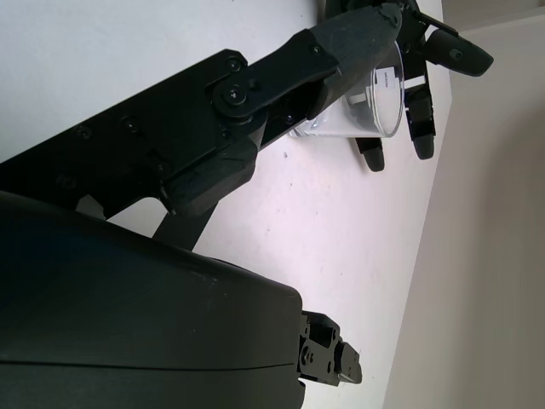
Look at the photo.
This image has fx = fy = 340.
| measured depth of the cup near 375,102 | 22.0 centimetres |
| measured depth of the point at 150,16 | 16.5 centimetres |
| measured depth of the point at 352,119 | 23.2 centimetres |
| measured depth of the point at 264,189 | 25.2 centimetres |
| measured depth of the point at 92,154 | 6.5 centimetres |
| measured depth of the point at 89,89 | 14.5 centimetres |
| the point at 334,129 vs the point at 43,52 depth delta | 11.7 centimetres |
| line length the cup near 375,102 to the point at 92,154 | 19.3 centimetres |
